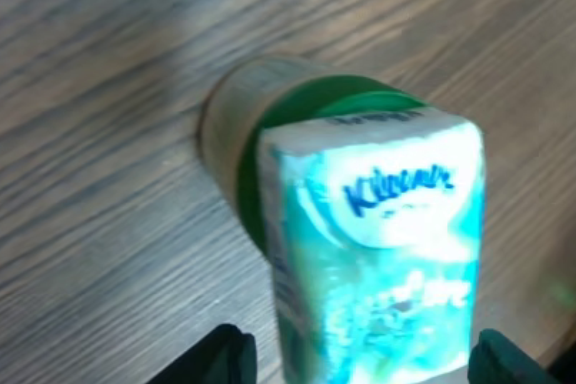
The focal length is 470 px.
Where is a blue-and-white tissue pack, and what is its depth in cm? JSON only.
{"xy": [370, 176], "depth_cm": 10.1}
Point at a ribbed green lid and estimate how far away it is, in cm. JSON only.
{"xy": [335, 94], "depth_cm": 12.1}
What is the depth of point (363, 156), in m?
0.10
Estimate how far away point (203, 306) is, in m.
0.22
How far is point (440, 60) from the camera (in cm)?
22.9
